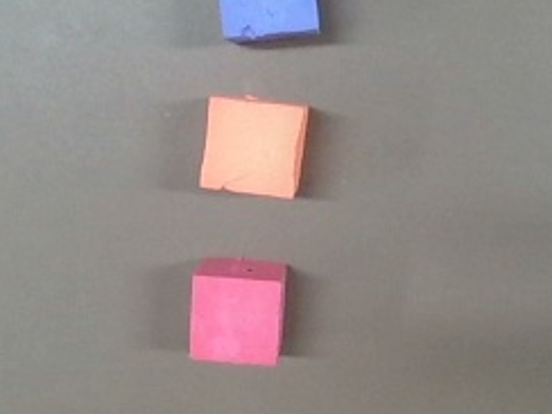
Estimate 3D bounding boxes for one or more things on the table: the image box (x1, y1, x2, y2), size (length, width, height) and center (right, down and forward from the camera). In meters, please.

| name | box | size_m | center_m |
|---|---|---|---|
| pink cube | [190, 258, 287, 366] | [0.064, 0.059, 0.057] | [-0.024, 0.070, 0.617] |

